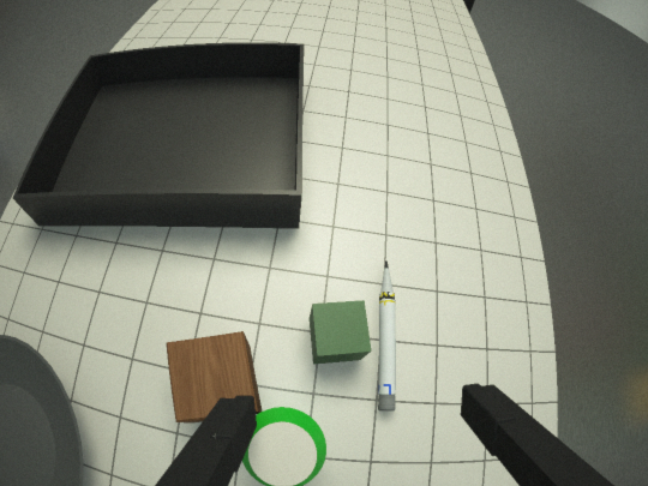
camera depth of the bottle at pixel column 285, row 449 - 140 millimeters
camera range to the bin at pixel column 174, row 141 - 355 millimeters
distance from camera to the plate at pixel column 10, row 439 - 195 millimeters
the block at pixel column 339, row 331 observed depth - 245 millimeters
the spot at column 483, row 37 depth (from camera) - 1892 millimeters
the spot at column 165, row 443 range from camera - 226 millimeters
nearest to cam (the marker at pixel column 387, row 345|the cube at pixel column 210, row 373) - the cube
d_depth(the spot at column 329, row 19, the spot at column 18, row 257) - 233 millimeters
